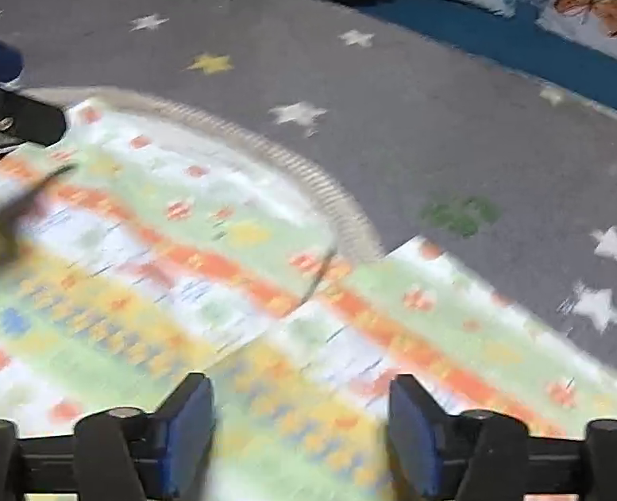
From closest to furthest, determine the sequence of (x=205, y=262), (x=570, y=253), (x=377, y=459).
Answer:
(x=377, y=459)
(x=205, y=262)
(x=570, y=253)

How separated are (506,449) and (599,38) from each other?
1481 mm

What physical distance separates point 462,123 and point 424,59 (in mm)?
81

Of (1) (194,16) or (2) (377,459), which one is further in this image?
(1) (194,16)

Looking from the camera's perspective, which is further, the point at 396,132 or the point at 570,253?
the point at 396,132

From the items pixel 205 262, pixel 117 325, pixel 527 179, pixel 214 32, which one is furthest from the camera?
pixel 214 32

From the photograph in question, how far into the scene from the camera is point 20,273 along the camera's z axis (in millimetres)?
211

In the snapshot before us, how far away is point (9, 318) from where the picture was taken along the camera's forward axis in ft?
0.64

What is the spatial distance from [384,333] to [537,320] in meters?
0.06

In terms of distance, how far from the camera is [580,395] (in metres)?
0.19

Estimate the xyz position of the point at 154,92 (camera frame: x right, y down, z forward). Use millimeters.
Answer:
(-86, -88, 314)

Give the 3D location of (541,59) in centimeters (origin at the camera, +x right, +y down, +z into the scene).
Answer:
(51.1, -41.8, 118.0)

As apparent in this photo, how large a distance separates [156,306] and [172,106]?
0.14 metres

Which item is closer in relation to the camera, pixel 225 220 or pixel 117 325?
pixel 117 325

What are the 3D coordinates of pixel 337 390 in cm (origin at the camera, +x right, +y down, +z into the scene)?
(0.9, 4.5, 18.7)

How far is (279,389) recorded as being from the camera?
186mm

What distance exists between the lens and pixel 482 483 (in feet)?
0.24

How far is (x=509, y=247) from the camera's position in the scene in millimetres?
247

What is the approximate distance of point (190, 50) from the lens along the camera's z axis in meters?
0.35

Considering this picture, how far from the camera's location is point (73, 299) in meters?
0.20

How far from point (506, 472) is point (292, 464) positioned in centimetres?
10.1

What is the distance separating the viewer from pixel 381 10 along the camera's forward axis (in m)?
1.25

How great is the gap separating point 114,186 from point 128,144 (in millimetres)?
33
